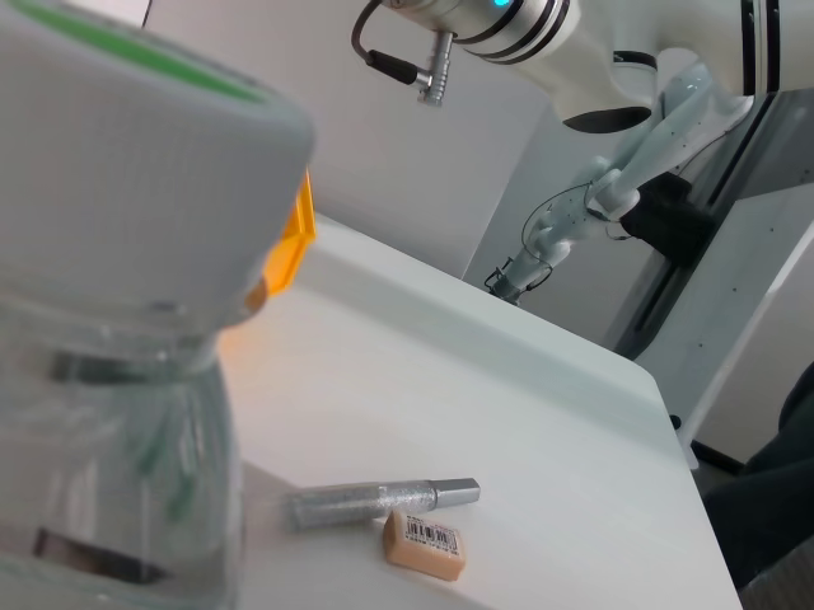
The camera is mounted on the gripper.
Operator: The eraser is where the orange bin at (x=300, y=231) needs to go. Does it have to move closer to the camera or farther from the camera?
Robot: Closer.
Operator: With the gripper fingers opening to 3.1 centimetres, is the eraser too wide to fit between them?
Robot: Nope.
Operator: To be placed on the eraser, does the orange bin at (x=300, y=231) have to go down or up in the frame?
Robot: Down.
